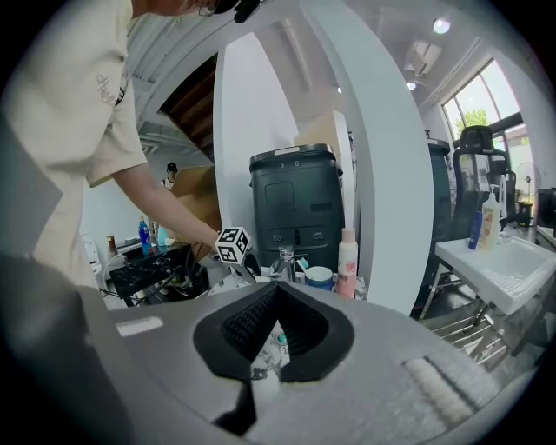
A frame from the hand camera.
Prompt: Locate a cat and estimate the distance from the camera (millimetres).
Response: Not in view.

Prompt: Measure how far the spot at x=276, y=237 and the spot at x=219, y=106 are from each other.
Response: 1001 millimetres.

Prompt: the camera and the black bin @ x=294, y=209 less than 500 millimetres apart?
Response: Nope.

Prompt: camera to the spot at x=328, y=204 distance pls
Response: 659 millimetres.

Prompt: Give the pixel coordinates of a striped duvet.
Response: Not found.

